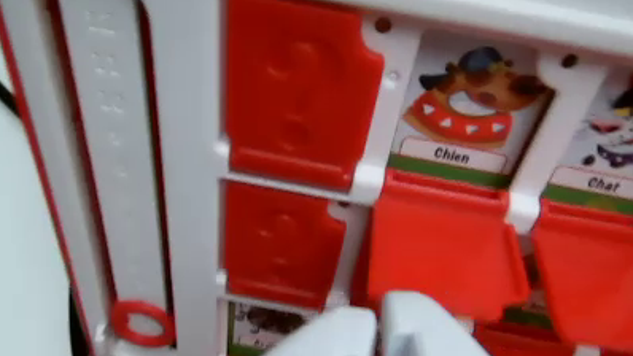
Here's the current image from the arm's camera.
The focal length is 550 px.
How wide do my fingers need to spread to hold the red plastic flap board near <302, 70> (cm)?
2.7
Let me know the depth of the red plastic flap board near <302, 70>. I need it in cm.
9.5
